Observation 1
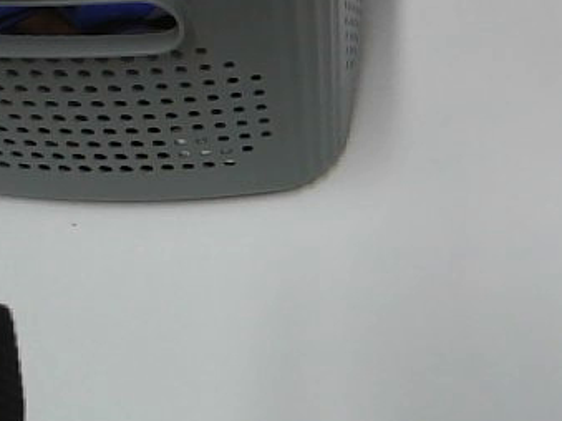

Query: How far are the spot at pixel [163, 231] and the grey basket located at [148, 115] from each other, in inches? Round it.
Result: About 3 inches.
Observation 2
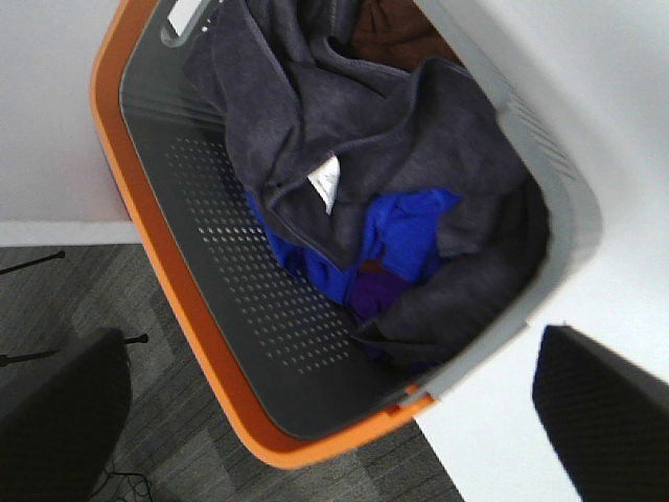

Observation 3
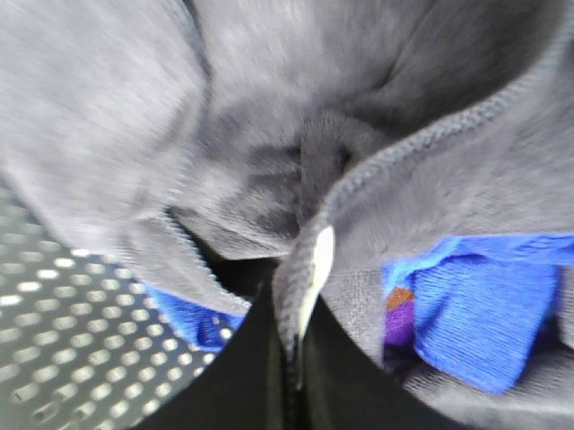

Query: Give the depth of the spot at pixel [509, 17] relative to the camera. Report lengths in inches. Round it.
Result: About 5 inches.
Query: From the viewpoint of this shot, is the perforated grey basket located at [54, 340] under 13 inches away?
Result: Yes.
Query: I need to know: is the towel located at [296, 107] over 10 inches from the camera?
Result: No.
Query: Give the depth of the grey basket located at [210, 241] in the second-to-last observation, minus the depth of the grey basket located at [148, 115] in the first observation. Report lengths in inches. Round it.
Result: 3 inches.
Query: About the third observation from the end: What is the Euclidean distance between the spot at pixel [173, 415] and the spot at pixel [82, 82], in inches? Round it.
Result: About 6 inches.
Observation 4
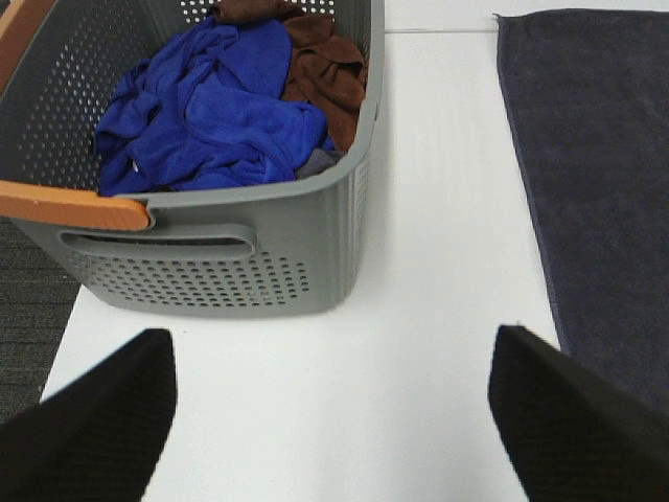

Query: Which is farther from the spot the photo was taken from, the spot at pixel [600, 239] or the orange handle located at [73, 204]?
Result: The spot at pixel [600, 239].
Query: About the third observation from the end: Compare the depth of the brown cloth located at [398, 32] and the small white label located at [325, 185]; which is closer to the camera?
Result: The small white label.
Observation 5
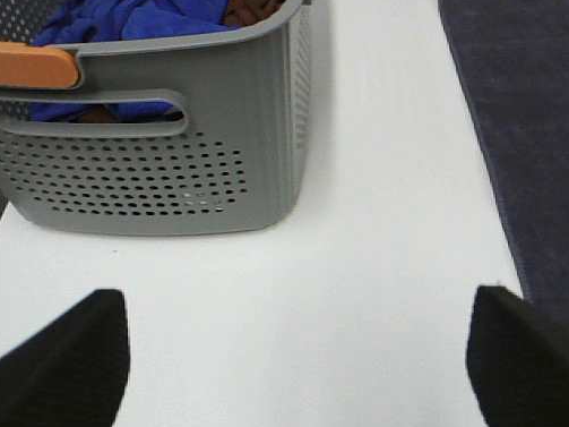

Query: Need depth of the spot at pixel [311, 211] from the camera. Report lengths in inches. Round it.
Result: About 18 inches.
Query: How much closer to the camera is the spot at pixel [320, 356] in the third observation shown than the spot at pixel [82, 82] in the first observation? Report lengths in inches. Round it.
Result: 11 inches.
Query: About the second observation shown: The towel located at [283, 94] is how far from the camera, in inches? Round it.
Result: About 17 inches.
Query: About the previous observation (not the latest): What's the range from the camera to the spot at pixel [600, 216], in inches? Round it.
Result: About 19 inches.
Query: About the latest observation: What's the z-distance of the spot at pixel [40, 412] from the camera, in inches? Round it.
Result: About 3 inches.
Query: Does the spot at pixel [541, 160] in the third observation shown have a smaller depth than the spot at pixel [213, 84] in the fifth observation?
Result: Yes.
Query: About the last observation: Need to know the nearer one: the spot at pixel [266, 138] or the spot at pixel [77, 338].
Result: The spot at pixel [77, 338].
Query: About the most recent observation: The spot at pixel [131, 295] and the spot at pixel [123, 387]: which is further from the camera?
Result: The spot at pixel [131, 295].
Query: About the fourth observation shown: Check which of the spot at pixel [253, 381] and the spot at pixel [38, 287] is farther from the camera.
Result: The spot at pixel [38, 287].
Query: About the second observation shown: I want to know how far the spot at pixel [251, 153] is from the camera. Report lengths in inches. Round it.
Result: About 18 inches.
